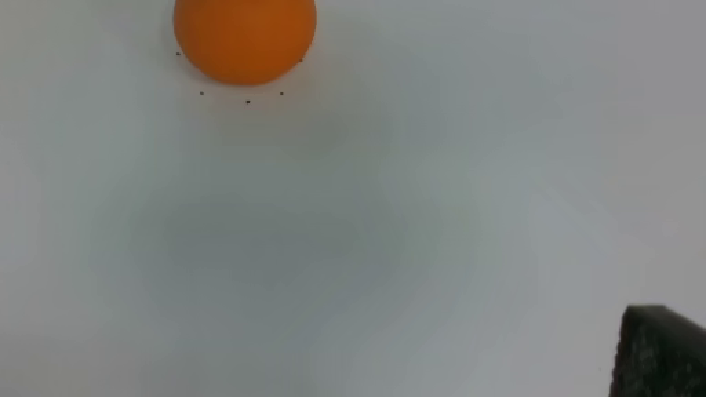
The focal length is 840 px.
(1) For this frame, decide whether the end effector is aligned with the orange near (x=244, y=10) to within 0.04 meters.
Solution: yes
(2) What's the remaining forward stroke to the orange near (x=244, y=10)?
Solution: 300 millimeters
